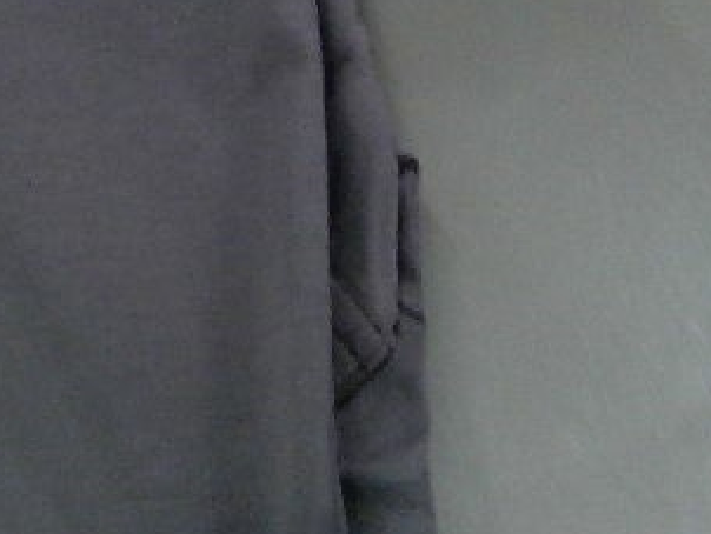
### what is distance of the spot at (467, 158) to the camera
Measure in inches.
9.3

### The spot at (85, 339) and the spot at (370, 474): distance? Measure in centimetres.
6.4

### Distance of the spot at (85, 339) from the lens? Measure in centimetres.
22.6

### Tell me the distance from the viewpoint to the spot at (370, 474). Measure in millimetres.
226

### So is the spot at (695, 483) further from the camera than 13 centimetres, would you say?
Yes

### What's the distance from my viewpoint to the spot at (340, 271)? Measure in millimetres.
225

